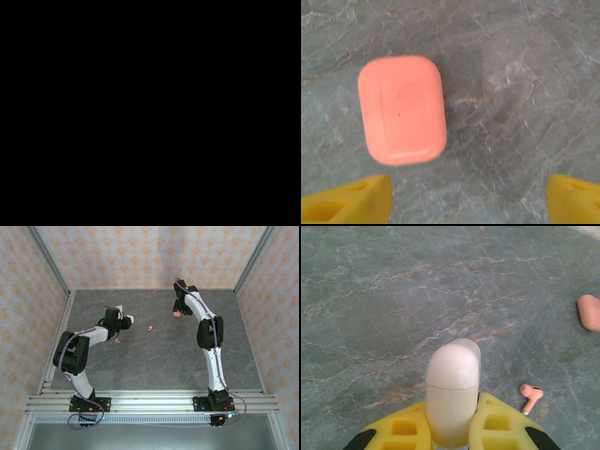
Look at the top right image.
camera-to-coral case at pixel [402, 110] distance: 12cm
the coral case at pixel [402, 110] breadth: 4cm
